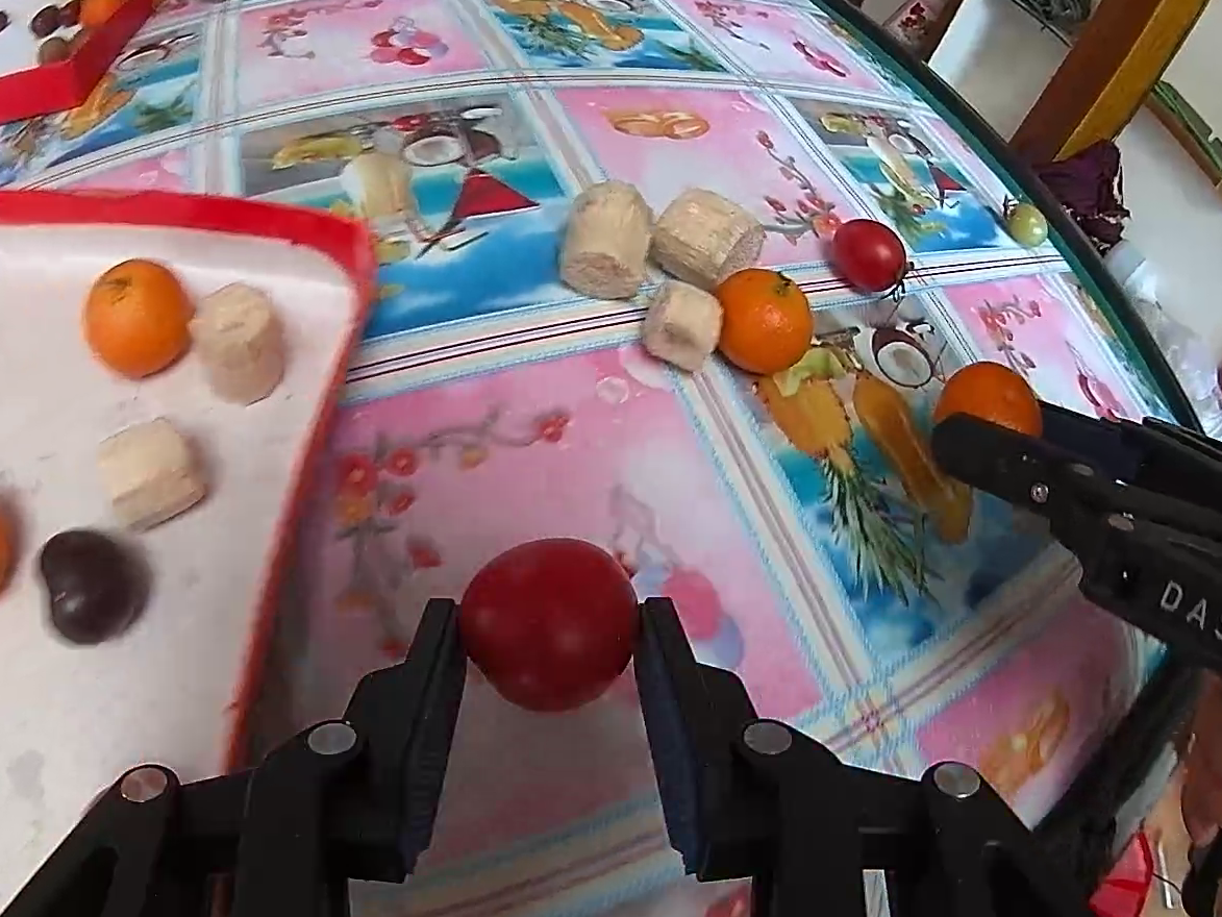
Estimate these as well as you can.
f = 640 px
[INFO] the red tomato camera distance: 102 millimetres.
[INFO] estimated width of the red tomato: 31 millimetres.
